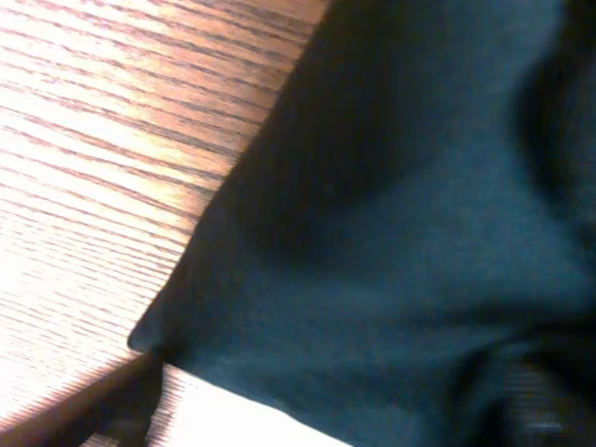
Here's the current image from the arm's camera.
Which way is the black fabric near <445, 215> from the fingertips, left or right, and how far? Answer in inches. Relative to the jaws, the side-to-side position of the black fabric near <445, 215> is 1.1 inches right.
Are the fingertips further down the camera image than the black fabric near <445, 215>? Yes.
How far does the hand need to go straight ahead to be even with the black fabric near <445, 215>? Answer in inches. The axial distance from the jaws to the black fabric near <445, 215> is 1.0 inches.
